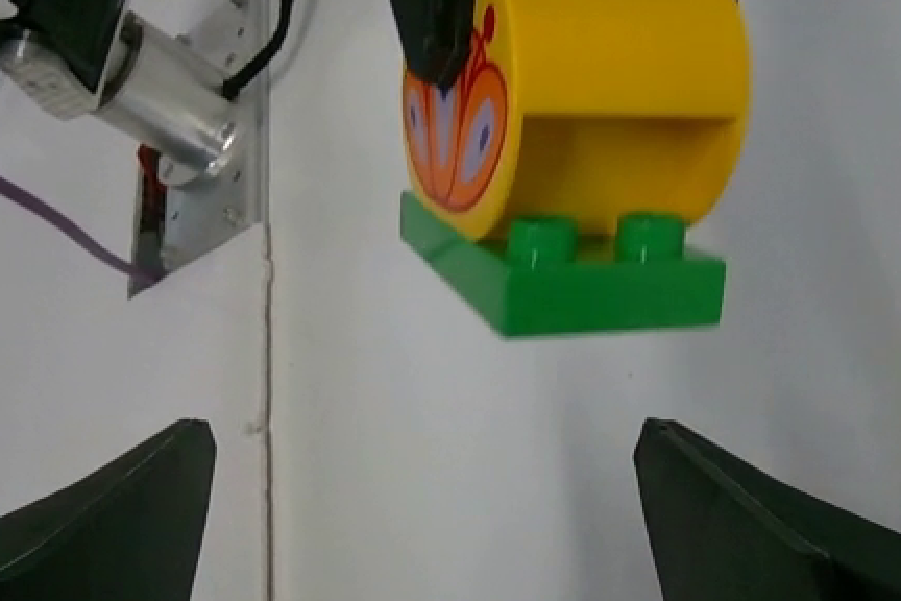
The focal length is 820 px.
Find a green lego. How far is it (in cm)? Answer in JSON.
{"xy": [545, 284], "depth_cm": 10.3}
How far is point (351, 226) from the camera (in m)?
0.433
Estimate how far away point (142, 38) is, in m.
0.474
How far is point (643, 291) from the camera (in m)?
0.107
